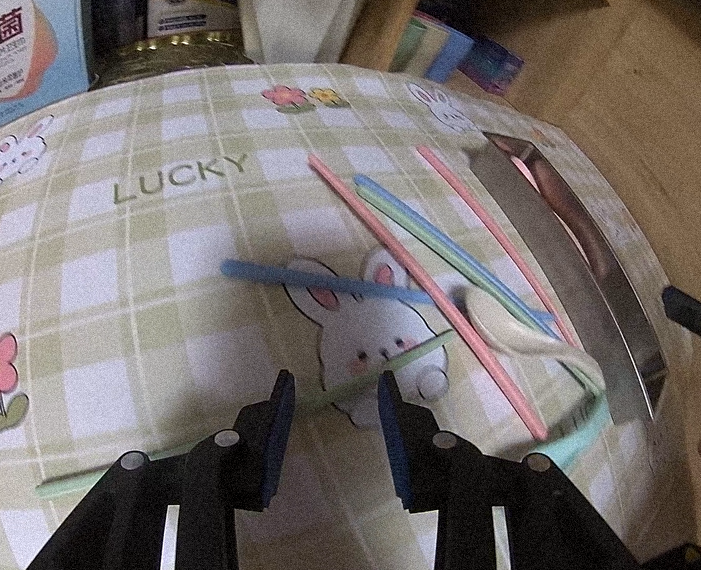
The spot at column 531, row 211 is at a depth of 228 mm.
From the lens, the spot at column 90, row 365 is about 105 mm away.
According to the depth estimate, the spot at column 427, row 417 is 89 mm from the camera.
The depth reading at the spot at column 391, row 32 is 288 mm.
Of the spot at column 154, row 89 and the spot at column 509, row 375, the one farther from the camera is the spot at column 154, row 89.
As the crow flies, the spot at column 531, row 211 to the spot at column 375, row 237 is 142 mm.
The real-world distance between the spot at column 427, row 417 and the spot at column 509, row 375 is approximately 110 mm.
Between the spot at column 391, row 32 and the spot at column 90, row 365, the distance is 411 mm.
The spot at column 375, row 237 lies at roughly 191 mm from the camera.
